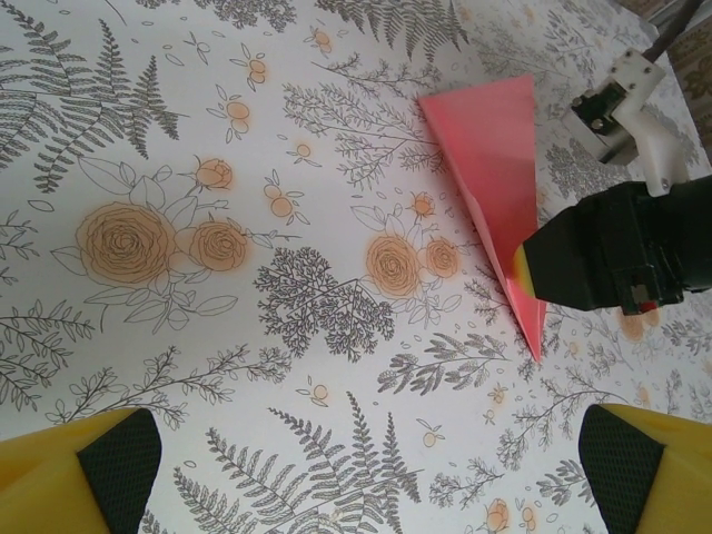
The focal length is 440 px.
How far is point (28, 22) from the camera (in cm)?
20.2
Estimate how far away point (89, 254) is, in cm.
18.7
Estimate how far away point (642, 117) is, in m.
0.227
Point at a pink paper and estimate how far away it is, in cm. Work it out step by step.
Pixel: (483, 125)
Edge pixels: (475, 87), (525, 337)
Size in pixels = √((525 - 475)² + (337 - 87)²) = 255 px
Actual size ≈ 18.6 cm
Depth = focal length × actual size / size in pixels = 440 × 18.6 / 255 = 32.1 cm
